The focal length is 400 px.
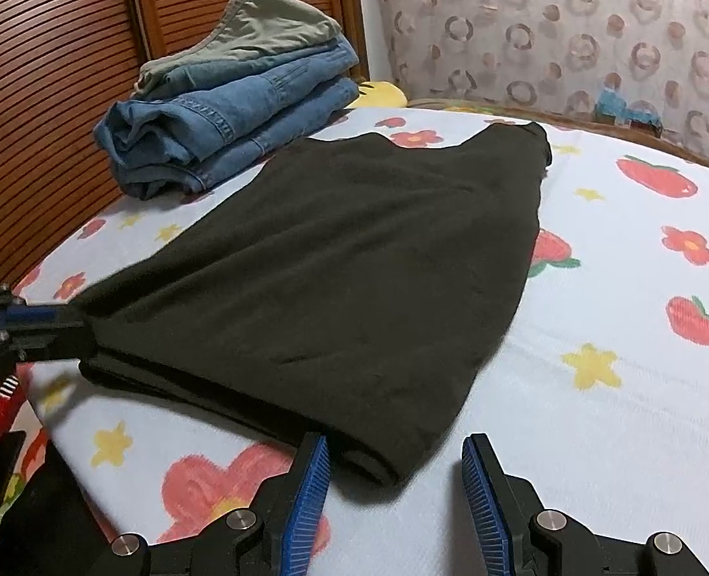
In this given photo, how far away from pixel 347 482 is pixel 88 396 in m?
0.150

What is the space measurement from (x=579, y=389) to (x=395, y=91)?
1.276m

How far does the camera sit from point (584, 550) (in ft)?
0.185

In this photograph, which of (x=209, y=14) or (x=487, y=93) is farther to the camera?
(x=487, y=93)

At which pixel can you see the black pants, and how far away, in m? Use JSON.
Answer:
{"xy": [328, 289], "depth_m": 0.192}

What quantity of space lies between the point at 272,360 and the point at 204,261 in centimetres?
8.4

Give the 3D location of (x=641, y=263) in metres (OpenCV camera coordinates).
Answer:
(0.153, -0.018, 0.187)

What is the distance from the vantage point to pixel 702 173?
0.278 meters

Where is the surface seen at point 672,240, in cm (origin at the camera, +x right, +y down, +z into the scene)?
(19.0, -3.6, 20.0)

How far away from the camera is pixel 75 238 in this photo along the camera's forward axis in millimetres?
356

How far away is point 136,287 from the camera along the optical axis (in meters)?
0.202

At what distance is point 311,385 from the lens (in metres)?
0.146

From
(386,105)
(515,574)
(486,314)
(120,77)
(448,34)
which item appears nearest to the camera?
(515,574)

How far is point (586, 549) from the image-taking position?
0.057 metres

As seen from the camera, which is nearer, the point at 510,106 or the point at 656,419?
the point at 656,419

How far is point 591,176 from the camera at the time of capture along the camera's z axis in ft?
0.895

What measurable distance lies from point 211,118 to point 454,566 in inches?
13.94

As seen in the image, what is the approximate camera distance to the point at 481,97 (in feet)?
6.736
